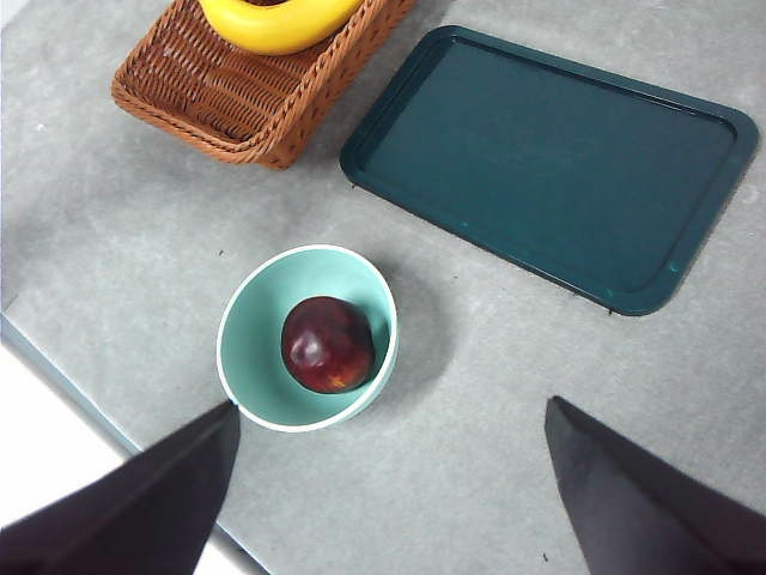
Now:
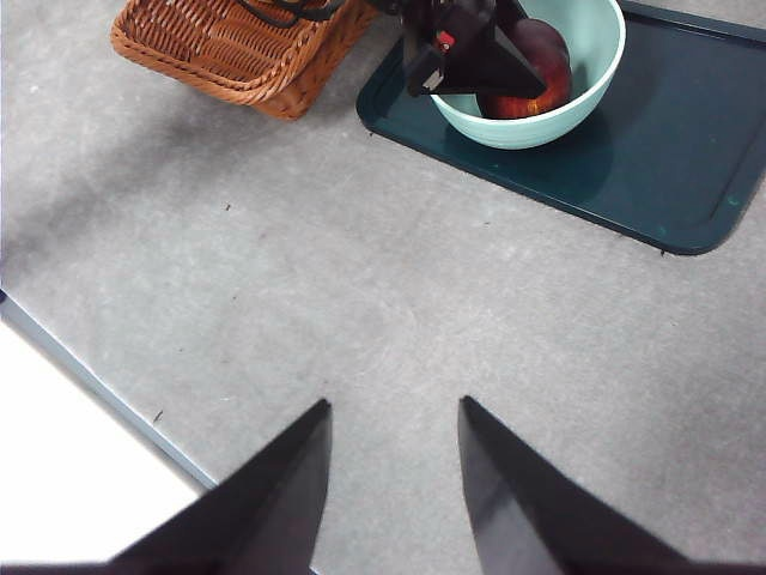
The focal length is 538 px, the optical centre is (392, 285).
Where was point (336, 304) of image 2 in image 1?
hidden
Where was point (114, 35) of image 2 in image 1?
[115, 89]
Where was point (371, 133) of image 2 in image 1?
[353, 185]
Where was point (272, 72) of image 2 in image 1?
[260, 135]
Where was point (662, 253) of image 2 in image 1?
[610, 312]
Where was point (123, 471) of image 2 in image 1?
hidden
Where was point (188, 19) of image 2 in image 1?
[184, 68]
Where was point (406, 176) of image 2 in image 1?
[384, 229]
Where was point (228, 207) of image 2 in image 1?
[220, 253]
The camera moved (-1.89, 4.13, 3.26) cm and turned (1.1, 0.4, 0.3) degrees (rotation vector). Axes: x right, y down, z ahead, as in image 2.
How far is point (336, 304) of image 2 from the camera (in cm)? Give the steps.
Match in image 1: hidden, so can't triangulate
Estimated depth ≈ 35.4 cm
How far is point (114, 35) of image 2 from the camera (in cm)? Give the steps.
Match in image 1: (115, 89)
Lens distortion: small
Corrected for the turn = (115, 89) rotated by (-1.1, -0.4, -0.3) degrees = (111, 101)
Shift in y = 101 - 35 = 66 px
Pixels from centre = 101 - 285 = -184 px
Depth = (focal length · move down - pixels from centre · move ahead) / shift = (538 · 4.13 - (-184) · 3.26) / 66 = (2221.94 - (-599.84)) / 66 = 2821.78 / 66 = 42.8 cm
